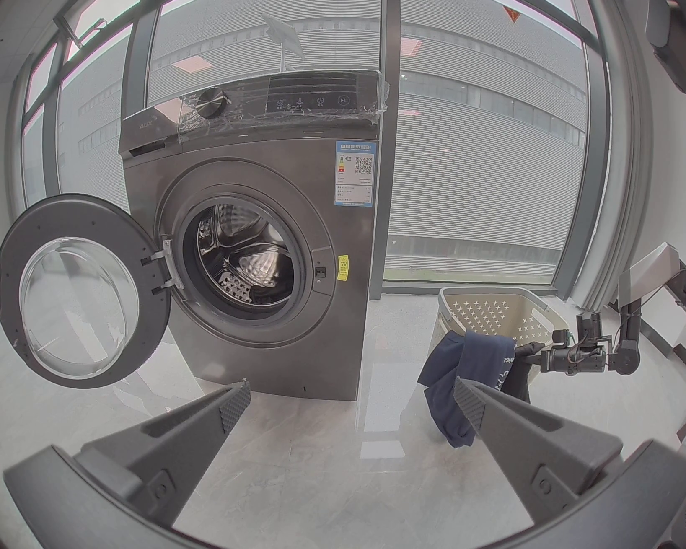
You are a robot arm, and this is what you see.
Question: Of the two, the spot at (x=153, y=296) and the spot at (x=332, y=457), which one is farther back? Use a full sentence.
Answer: Of the spot at (x=153, y=296) and the spot at (x=332, y=457), the more distant from the viewpoint is the spot at (x=332, y=457).

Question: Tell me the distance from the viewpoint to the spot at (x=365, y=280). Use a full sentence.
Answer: Seen from the camera, the spot at (x=365, y=280) lies at a depth of 438 mm.

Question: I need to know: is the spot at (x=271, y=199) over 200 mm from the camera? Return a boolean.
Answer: true

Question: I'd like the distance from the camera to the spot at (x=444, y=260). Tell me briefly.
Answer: The depth of the spot at (x=444, y=260) is 1253 mm.

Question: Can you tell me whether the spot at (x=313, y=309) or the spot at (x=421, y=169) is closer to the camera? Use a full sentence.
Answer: Between the spot at (x=313, y=309) and the spot at (x=421, y=169), the one closer to the camera is the spot at (x=313, y=309).

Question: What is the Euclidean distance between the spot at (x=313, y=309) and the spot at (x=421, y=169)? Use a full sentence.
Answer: As the crow flies, the spot at (x=313, y=309) to the spot at (x=421, y=169) is 950 mm.

